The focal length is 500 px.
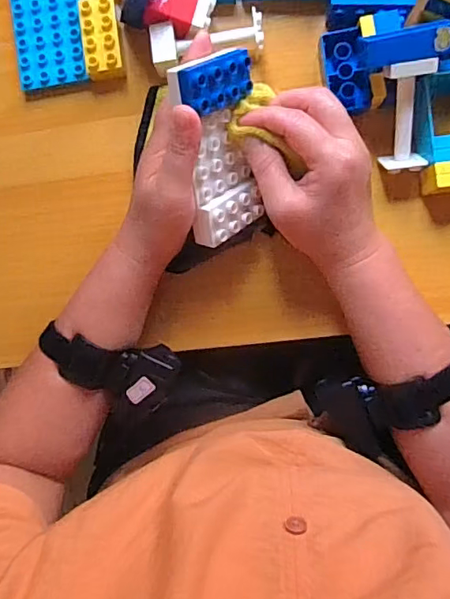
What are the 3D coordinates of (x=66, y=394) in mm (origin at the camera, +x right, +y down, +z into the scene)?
(-127, 76, 393)

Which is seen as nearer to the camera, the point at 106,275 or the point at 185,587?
the point at 185,587

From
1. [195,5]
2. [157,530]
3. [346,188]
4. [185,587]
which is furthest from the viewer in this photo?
[195,5]

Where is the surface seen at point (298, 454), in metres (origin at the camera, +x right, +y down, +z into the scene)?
(0.055, 0.118, 0.392)

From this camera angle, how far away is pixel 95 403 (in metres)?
0.41

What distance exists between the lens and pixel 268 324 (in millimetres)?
437

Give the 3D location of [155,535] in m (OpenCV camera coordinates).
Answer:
(-0.041, 0.136, 0.290)

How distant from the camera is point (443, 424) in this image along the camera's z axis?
38.3 cm

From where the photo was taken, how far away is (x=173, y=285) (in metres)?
0.43

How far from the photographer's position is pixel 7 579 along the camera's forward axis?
0.25 metres

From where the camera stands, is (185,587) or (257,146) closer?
(185,587)

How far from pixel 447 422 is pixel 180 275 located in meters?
0.23

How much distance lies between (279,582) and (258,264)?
24.5cm

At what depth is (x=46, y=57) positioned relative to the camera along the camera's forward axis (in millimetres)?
430

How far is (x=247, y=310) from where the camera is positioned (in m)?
0.44

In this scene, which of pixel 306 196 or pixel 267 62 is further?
pixel 267 62

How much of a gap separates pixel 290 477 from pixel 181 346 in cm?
14.1

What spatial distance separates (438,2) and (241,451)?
1.236 ft

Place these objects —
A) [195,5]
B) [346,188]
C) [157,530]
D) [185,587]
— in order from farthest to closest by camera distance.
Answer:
[195,5], [346,188], [157,530], [185,587]

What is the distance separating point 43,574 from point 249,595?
0.11 meters

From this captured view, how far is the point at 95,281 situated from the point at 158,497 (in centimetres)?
16.4

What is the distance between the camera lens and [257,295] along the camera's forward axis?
439mm

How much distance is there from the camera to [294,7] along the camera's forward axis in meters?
0.44
